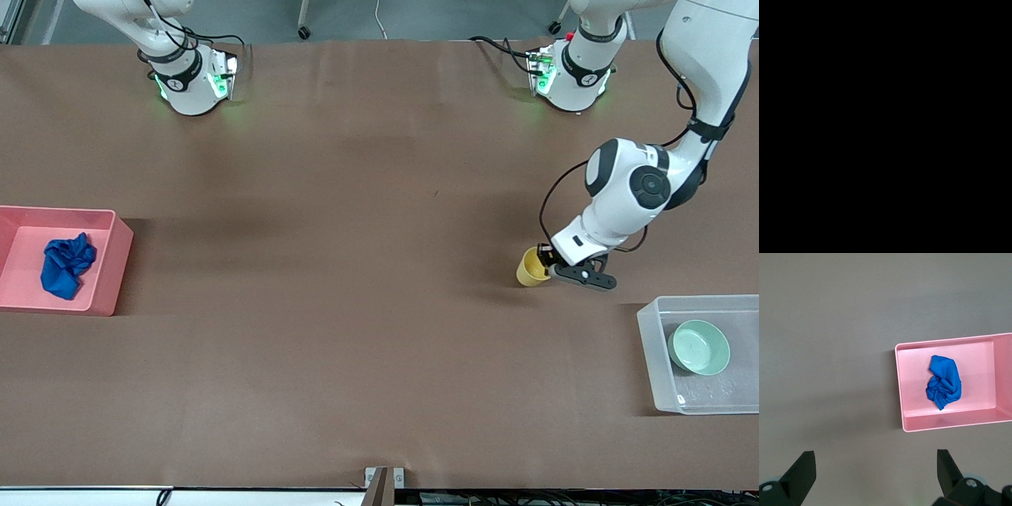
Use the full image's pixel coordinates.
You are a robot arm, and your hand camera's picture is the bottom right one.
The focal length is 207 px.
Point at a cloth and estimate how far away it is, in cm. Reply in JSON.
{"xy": [944, 383], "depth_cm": 60.3}
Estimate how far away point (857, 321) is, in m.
0.621
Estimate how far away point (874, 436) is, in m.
0.664
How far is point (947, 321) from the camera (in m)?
0.621
